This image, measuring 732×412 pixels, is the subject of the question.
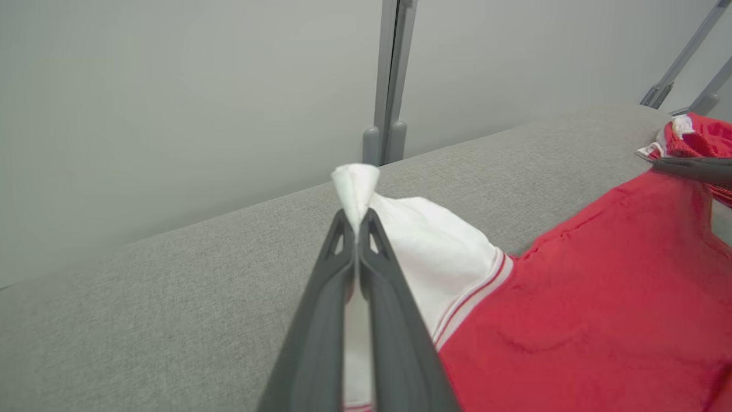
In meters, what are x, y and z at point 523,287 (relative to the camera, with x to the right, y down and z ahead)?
(0.127, 0.066, 0.229)

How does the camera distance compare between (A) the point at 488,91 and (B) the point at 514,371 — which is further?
(A) the point at 488,91

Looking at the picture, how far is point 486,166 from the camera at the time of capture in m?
0.36

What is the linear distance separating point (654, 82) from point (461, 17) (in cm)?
86.2

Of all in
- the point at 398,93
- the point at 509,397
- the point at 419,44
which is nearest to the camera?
the point at 509,397

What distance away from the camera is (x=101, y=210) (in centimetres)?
51.6

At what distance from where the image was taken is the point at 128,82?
39.5 centimetres

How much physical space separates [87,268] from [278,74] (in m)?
0.38

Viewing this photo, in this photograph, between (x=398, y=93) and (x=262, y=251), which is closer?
(x=262, y=251)

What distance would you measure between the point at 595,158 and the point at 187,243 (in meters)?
0.51

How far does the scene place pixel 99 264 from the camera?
0.883 feet

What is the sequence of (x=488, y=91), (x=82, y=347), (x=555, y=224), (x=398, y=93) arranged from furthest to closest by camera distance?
(x=488, y=91) > (x=398, y=93) > (x=555, y=224) > (x=82, y=347)

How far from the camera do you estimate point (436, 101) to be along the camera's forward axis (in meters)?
0.66

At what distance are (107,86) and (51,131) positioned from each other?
4.58 inches

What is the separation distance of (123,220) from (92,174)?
120 mm

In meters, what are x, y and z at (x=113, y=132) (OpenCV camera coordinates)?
(-0.400, -0.117, 0.432)

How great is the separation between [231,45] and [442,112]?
47.1 centimetres

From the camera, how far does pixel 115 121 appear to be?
42.1 cm

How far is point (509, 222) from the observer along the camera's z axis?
0.951 ft

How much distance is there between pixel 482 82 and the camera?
661mm

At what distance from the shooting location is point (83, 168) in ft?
1.48

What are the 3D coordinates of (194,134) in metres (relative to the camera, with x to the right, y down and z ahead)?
(-0.300, -0.125, 0.487)

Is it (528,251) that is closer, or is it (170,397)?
(170,397)
